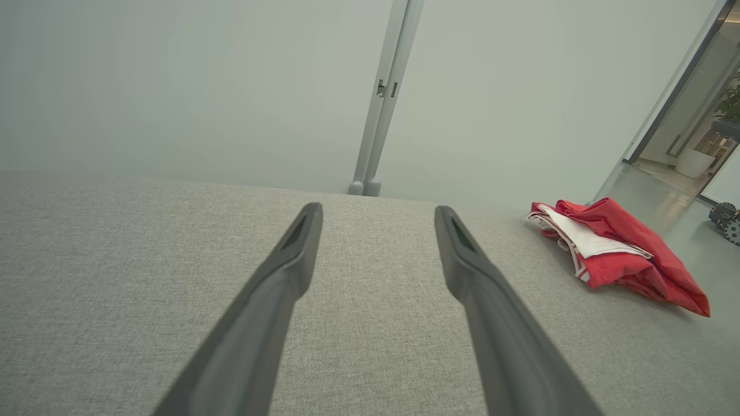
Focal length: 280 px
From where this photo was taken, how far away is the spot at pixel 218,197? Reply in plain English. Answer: The spot at pixel 218,197 appears at a camera distance of 32.8 centimeters.
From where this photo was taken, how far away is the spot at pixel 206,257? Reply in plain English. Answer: The spot at pixel 206,257 appears at a camera distance of 23.9 centimeters.
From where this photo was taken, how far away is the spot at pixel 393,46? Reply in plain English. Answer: The spot at pixel 393,46 appears at a camera distance of 59.2 centimeters.
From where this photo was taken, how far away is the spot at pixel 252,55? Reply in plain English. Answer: The spot at pixel 252,55 appears at a camera distance of 52.8 centimeters.
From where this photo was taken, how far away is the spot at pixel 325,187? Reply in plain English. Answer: The spot at pixel 325,187 appears at a camera distance of 71.7 centimeters.
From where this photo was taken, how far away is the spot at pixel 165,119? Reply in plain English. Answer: The spot at pixel 165,119 appears at a camera distance of 54.0 centimeters.
